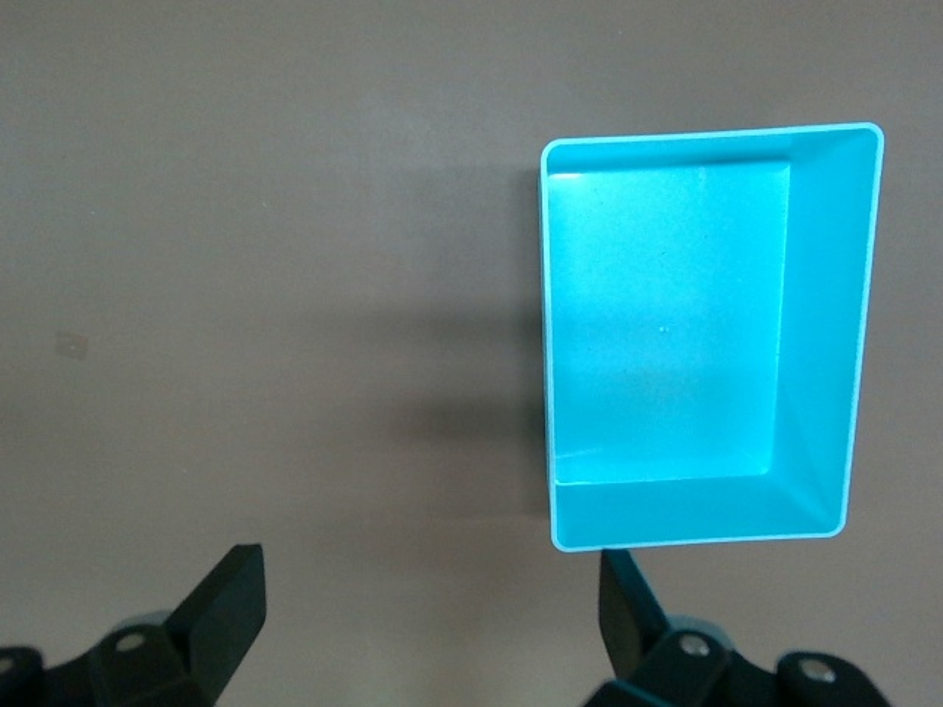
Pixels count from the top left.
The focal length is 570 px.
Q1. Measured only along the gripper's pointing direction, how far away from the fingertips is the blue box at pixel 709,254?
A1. About 36.2 centimetres

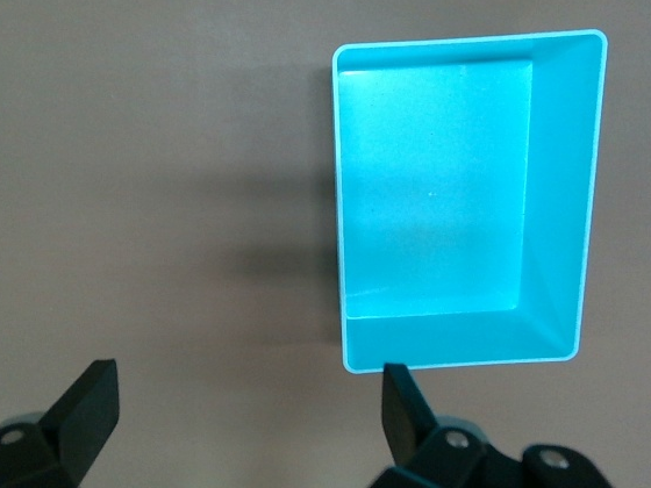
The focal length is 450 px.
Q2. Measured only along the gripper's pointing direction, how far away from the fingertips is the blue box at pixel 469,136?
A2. About 35.5 centimetres

